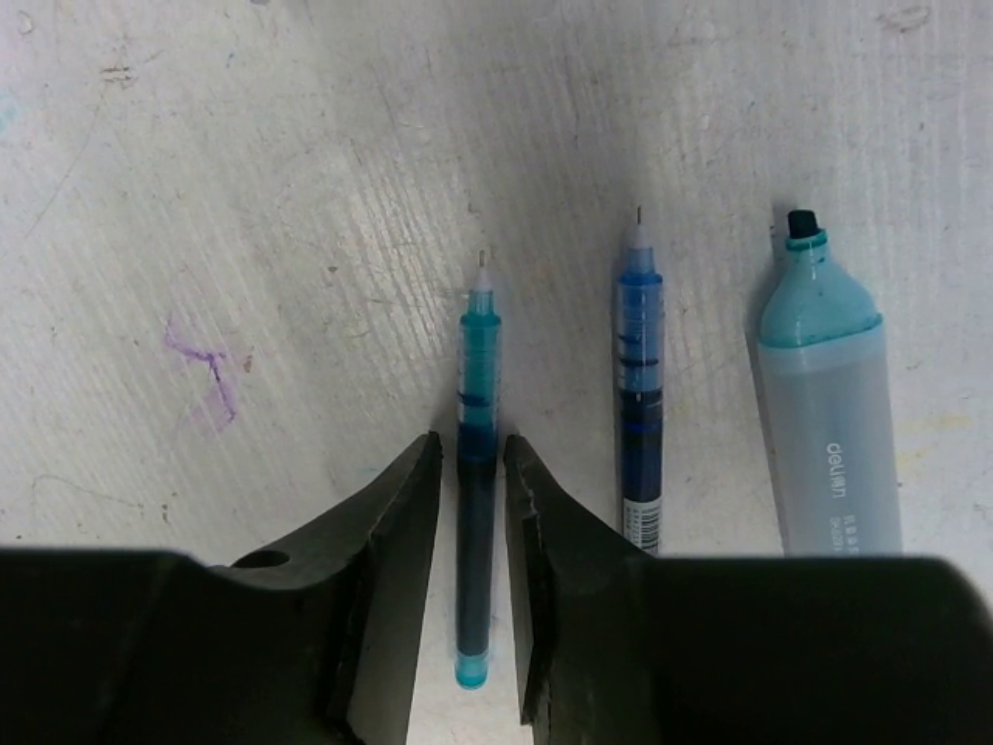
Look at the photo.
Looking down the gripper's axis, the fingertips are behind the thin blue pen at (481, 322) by 14 millimeters.
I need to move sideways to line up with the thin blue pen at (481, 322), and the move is 3 millimeters right.
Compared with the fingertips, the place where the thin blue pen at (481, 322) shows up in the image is higher.
